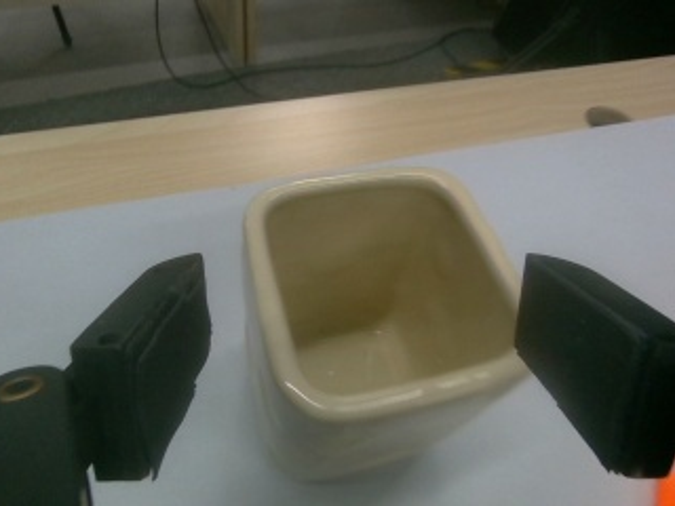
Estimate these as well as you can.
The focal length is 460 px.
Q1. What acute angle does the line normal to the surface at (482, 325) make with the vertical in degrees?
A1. 90°

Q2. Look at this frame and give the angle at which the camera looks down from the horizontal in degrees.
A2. 55°

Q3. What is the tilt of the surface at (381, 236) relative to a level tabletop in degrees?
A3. 85°

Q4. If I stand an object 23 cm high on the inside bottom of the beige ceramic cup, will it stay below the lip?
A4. no

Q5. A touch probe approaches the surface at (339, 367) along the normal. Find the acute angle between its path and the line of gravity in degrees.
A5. 1°

